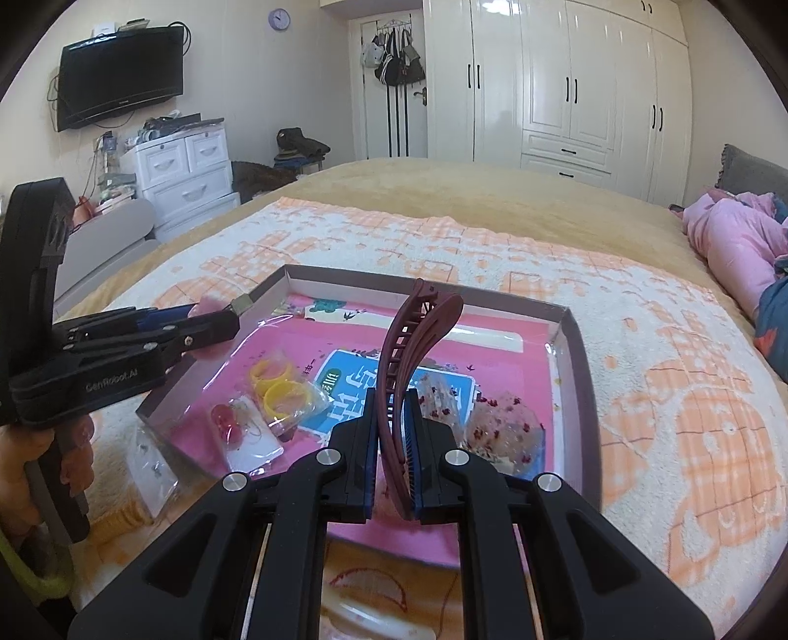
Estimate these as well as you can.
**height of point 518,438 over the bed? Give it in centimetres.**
4.4 cm

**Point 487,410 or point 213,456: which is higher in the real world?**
point 487,410

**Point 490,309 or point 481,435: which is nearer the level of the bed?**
point 490,309

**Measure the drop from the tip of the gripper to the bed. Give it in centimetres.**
7.0 cm

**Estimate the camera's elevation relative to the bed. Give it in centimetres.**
17.7 cm

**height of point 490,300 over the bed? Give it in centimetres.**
2.9 cm

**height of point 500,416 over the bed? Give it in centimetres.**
4.5 cm

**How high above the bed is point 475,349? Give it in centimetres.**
0.0 cm

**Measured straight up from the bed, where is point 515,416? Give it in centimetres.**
4.6 cm

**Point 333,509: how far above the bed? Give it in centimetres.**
10.5 cm

